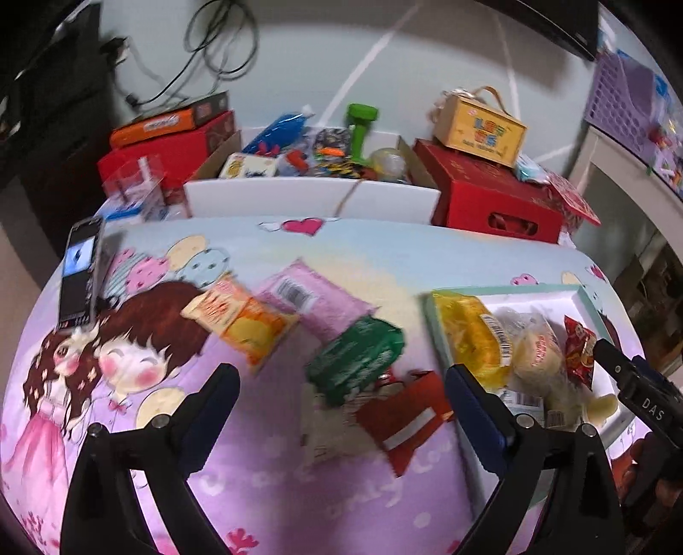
How far away from the viewer does the green snack packet seen at <357, 361> sit? (Unit: cm) Roughly is fine. Don't use digits. Answer: Eighteen centimetres.
Report the depth value at the surface at <257, 244>. (Unit: cm) Roughly is fine. Don't use digits. Answer: Thirty-one centimetres.
Taking depth into account, what's the distance between the green snack packet seen at <357, 361> and the surface at <161, 227>? (Unit: cm) Roughly is fine. Don't use digits. Answer: Thirty-five centimetres.
